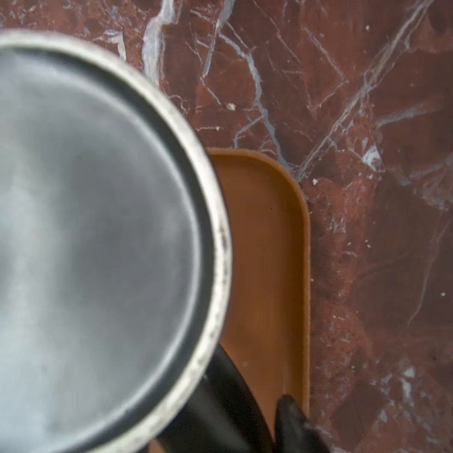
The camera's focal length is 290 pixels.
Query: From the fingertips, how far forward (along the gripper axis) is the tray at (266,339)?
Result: Close to 2.0 in.
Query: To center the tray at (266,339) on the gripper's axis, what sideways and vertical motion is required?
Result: It's 1.2 in to the right and 0.8 in down.
